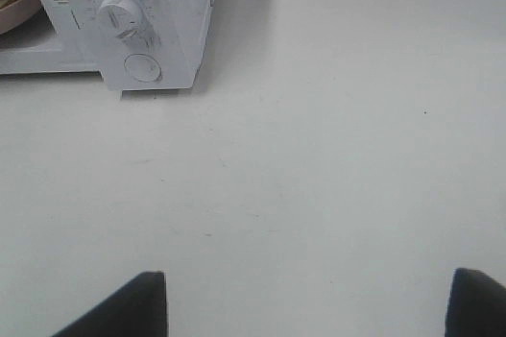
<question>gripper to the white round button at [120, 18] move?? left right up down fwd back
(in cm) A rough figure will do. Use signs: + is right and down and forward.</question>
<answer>[-16, -5, +36]</answer>
